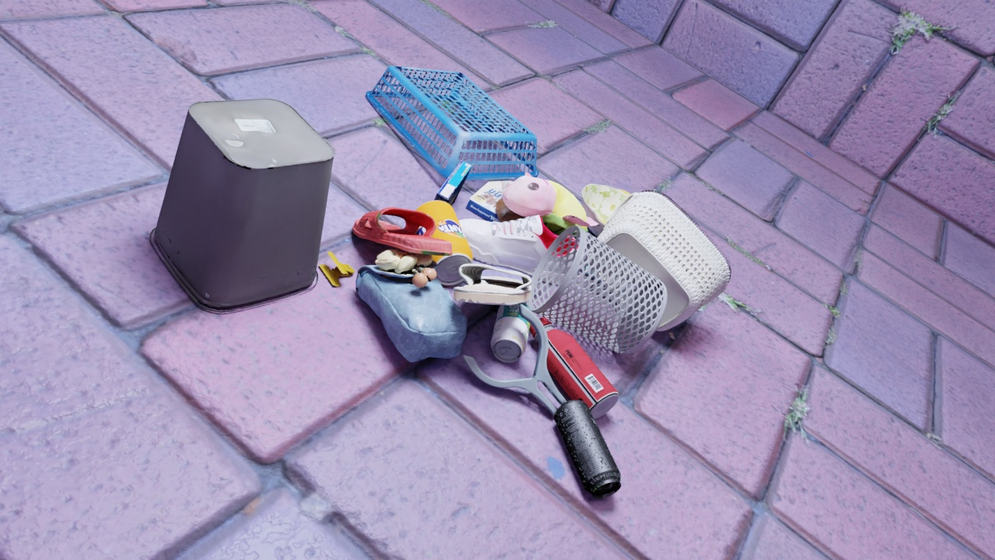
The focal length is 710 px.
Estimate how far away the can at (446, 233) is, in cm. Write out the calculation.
Edge pixels: (433, 200), (458, 285)
Actual size ≈ 15.0 cm
Size in the image = √((458 − 433)² + (285 − 200)²) = 89 px
Distance from the camera = focal length × actual size ÷ size in the image = 710 × 15.0 ÷ 89 = 119.7 cm
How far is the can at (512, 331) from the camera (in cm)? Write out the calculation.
Edge pixels: (516, 306), (504, 363)
Actual size ≈ 9.2 cm
Size in the image = √((516 − 504)² + (363 − 306)²) = 58 px
Distance from the camera = focal length × actual size ÷ size in the image = 710 × 9.2 ÷ 58 = 112.6 cm
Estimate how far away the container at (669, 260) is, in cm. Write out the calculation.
Edge pixels: (624, 200), (703, 306)
Actual size ≈ 24.0 cm
Size in the image = √((703 − 624)² + (306 − 200)²) = 132 px
Distance from the camera = focal length × actual size ÷ size in the image = 710 × 24.0 ÷ 132 = 129.1 cm
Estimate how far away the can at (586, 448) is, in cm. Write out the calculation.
Edge pixels: (566, 402), (609, 495)
Actual size ≈ 14.3 cm
Size in the image = √((609 − 566)² + (495 − 402)²) = 102 px
Distance from the camera = focal length × actual size ÷ size in the image = 710 × 14.3 ÷ 102 = 99.5 cm
